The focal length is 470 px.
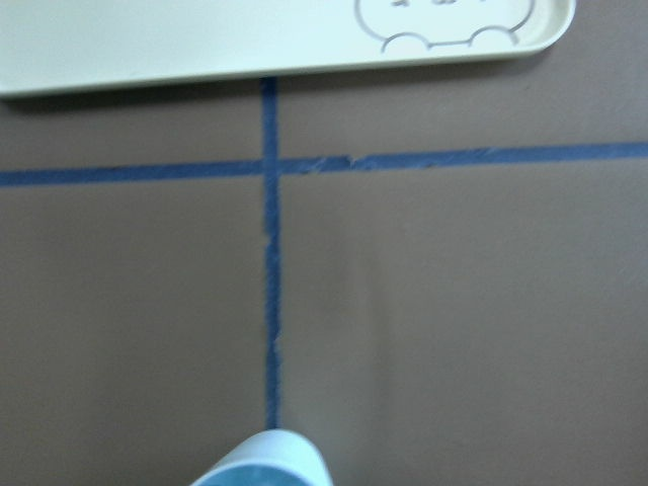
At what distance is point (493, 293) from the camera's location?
0.912 feet

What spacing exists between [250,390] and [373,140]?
167mm

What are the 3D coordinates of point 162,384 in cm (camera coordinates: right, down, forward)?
(-9.5, 8.3, 27.3)

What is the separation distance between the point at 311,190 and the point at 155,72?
4.82 inches

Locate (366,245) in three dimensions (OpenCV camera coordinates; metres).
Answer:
(0.024, 0.002, 0.281)

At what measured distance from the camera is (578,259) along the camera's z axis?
280 millimetres

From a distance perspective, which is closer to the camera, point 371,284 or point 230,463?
point 230,463

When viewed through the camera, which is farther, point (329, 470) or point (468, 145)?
point (468, 145)

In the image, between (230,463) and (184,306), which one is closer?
(230,463)

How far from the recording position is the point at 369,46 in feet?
0.961

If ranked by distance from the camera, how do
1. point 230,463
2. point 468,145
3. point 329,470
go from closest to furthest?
1. point 230,463
2. point 329,470
3. point 468,145

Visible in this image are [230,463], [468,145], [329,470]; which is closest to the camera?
[230,463]

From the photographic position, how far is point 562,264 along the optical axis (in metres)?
0.280

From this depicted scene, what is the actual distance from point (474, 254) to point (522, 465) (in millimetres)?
123

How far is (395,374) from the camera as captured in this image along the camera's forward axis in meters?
0.273

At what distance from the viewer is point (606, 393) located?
271 mm

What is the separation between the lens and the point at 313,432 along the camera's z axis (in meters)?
0.270

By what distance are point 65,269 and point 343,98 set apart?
198 mm

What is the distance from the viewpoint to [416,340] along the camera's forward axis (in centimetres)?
27.5

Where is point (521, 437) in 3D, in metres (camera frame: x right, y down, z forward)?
(0.113, 0.113, 0.269)

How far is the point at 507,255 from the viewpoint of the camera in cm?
28.0

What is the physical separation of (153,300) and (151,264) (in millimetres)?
21

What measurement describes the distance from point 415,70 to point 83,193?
8.60 inches
